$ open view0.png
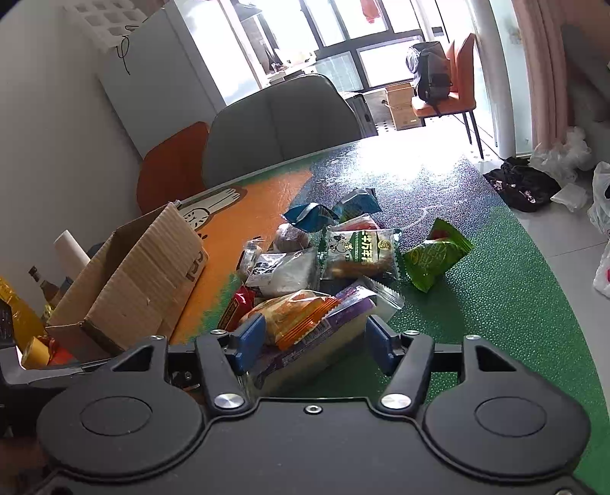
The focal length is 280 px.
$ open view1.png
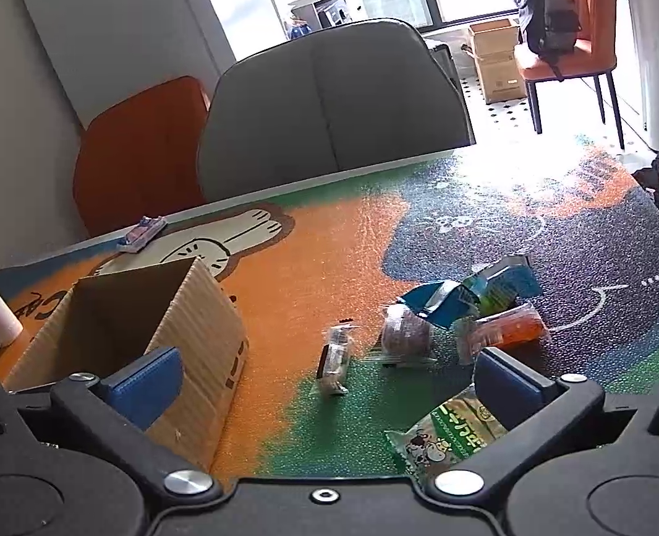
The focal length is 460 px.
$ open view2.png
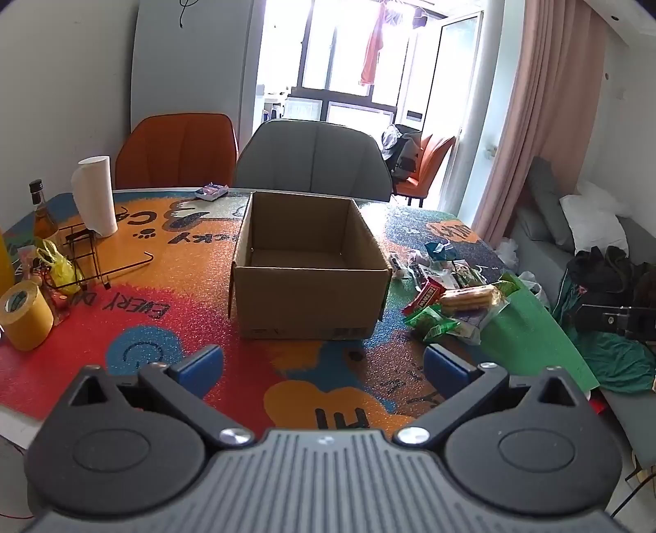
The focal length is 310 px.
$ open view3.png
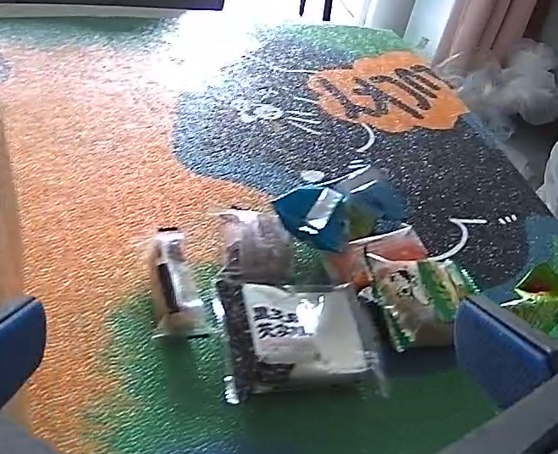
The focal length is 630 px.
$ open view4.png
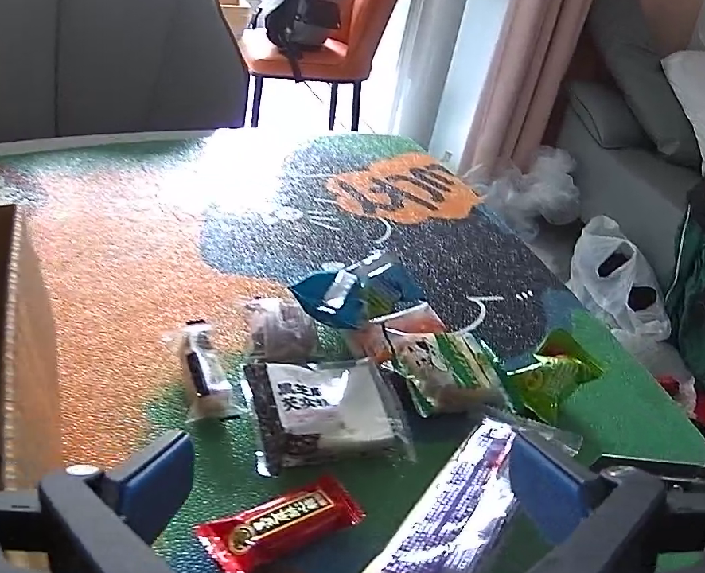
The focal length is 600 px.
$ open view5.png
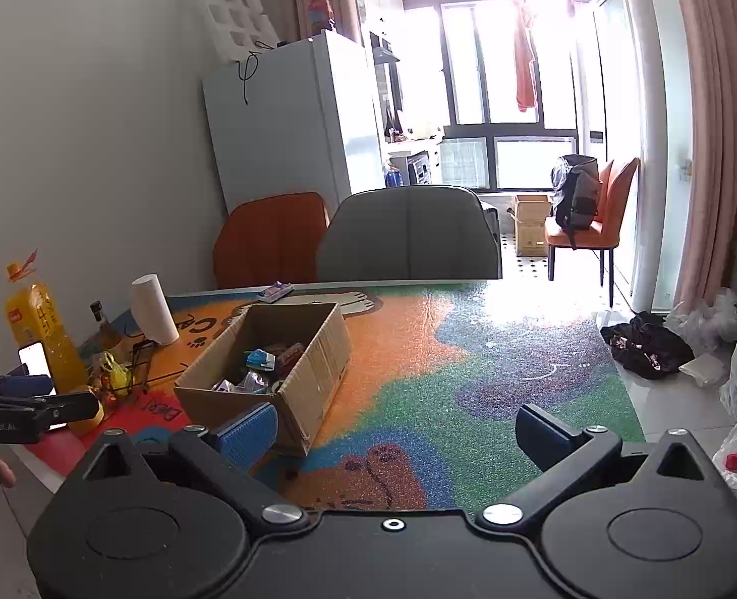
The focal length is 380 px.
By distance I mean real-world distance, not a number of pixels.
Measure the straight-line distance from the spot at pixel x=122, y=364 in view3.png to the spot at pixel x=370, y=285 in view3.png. Around 5.3in.
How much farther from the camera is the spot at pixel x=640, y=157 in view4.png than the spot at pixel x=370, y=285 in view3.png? 55.7in.
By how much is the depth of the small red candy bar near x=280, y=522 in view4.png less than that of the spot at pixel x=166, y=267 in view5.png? 35.4in.
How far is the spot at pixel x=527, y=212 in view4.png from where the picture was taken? Around 75.8in.
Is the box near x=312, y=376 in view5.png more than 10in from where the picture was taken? Yes.
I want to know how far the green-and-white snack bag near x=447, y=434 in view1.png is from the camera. Around 9.7in.
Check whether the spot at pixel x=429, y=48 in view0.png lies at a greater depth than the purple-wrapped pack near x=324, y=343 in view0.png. Yes.
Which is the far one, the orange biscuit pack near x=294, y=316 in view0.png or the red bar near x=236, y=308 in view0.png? The red bar.
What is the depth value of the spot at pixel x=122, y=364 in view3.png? Around 11.2in.
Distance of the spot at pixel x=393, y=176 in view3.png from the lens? Around 17.3in.
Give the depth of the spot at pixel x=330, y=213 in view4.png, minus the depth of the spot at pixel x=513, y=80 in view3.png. -54.5in.
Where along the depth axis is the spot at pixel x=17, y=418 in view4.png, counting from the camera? Around 6.2in.
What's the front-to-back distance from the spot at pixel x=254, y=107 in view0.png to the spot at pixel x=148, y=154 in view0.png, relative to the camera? Around 10.9in.
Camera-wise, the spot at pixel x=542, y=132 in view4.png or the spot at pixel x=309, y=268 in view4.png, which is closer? The spot at pixel x=309, y=268 in view4.png.
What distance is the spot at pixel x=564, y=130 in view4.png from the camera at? Around 75.6in.
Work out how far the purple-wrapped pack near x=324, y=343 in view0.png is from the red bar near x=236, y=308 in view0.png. Around 3.6in.
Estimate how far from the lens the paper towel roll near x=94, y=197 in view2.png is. Around 15.7in.
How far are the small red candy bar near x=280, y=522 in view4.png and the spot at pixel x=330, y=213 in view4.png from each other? Around 11.3in.
